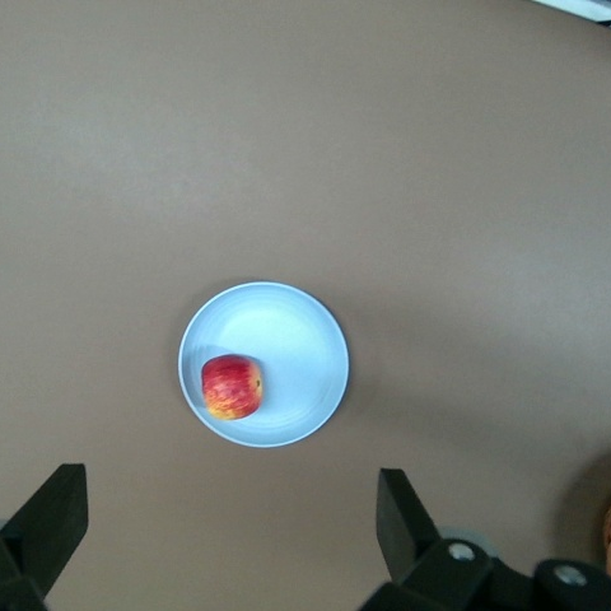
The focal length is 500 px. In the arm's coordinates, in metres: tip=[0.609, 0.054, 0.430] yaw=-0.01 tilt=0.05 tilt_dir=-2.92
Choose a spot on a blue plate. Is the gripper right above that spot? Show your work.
Blue plate: pixel (273, 323)
Where the gripper would land: (272, 327)
Gap right in the picture: about 0.001 m
Gap up in the picture: about 0.004 m
Picture right, in the arm's axes = (cos(yaw), sin(yaw)) = (cos(-0.01), sin(-0.01)) = (1.000, -0.010)
Picture up, in the arm's axes = (-sin(yaw), cos(yaw)) = (0.010, 1.000)
Move = gap right * picture right + gap up * picture up = 0.001 * (1.000, -0.010) + 0.004 * (0.010, 1.000) = (0.001, 0.004) m
New position = tip + move = (0.609, 0.054) + (0.001, 0.004) = (0.610, 0.058) m
Distance to move = sqrt(0.001^2 + 0.004^2) = 0.004 m
Lined up (within 0.02 m)? 0.004 < 0.02, so yes
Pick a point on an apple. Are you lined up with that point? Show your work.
Apple: pixel (232, 378)
Where the gripper would land: (272, 327)
Gap right in the picture: about -0.044 m
Gap up in the picture: about -0.049 m
Picture right, in the arm's axes = (cos(yaw), sin(yaw)) = (cos(-0.01), sin(-0.01)) = (1.000, -0.010)
Picture up, in the arm's axes = (-sin(yaw), cos(yaw)) = (0.010, 1.000)
Move = gap right * picture right + gap up * picture up = -0.044 * (1.000, -0.010) + (-0.049) * (0.010, 1.000) = (-0.044, -0.049) m
New position = tip + move = (0.609, 0.054) + (-0.044, -0.049) = (0.565, 0.005) m
Distance to move = sqrt((-0.044)^2 + (-0.049)^2) = 0.066 m
Lined up (within 0.02 m)? 0.066 >= 0.02, so no
